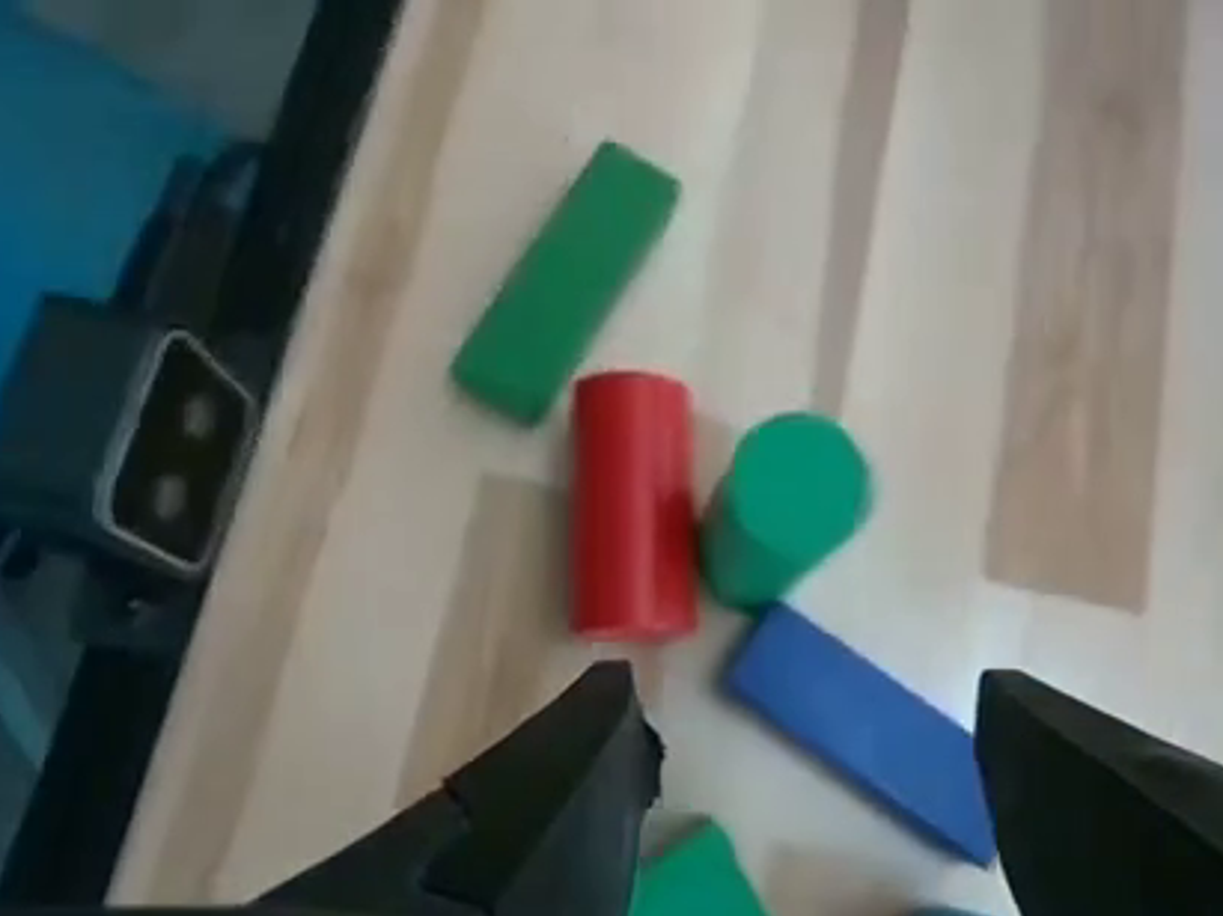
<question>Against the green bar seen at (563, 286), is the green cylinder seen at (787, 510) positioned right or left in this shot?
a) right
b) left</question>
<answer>a</answer>
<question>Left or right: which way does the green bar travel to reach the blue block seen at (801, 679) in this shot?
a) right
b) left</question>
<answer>a</answer>
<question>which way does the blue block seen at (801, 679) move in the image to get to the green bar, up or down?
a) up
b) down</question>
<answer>a</answer>
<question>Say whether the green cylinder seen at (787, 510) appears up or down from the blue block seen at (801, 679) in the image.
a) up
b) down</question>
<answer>a</answer>
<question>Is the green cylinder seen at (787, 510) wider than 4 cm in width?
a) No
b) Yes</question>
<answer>a</answer>
